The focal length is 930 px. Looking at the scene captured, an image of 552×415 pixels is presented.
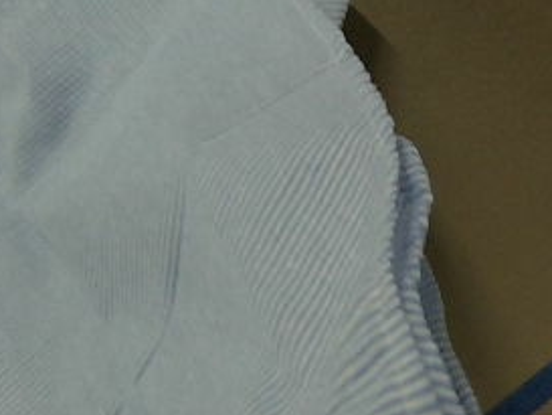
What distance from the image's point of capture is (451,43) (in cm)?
33.5

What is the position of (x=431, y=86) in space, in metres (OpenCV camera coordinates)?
(0.056, -0.044, 0.337)

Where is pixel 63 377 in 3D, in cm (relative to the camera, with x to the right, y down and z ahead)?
(-6.9, 5.5, 30.7)

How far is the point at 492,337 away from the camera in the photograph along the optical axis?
0.338 m

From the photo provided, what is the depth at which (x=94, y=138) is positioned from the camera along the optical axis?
32.2 centimetres

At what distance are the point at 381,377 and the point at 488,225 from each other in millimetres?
195

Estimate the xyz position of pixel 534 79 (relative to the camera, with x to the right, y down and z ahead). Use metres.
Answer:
(0.091, -0.045, 0.329)

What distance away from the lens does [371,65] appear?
1.120ft

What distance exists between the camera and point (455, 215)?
0.338 m

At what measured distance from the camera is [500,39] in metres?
0.331

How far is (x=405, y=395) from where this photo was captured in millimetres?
148

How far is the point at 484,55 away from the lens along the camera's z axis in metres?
0.332

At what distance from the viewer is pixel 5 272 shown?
1.081 ft
